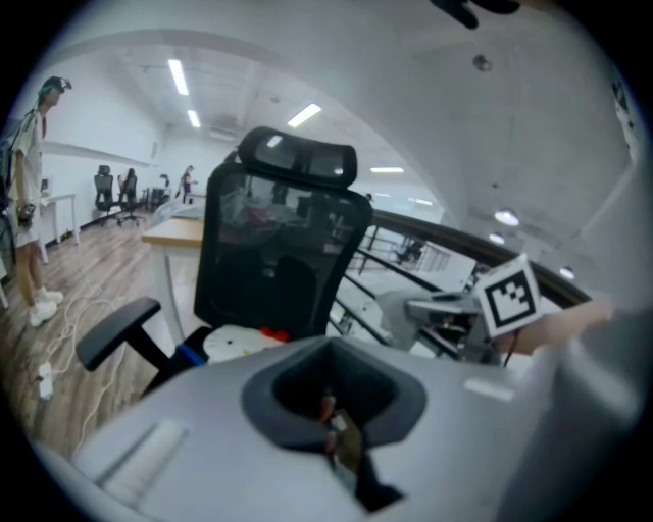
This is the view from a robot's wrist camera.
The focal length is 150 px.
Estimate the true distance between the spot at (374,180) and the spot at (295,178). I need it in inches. 224.6 in.
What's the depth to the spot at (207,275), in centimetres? 39.4 cm.
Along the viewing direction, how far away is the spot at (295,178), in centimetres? 41.8 cm.
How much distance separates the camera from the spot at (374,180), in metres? 5.085 m.
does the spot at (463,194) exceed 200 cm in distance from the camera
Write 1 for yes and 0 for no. 1
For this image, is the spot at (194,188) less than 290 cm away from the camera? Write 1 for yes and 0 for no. 0
